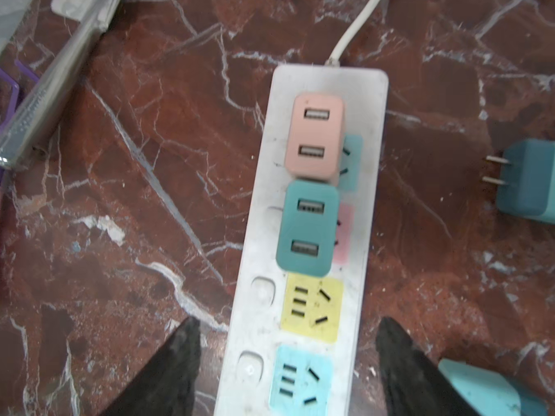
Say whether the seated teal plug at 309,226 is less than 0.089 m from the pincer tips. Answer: yes
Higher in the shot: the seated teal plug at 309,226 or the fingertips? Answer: the seated teal plug at 309,226
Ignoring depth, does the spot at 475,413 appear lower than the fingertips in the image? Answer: yes
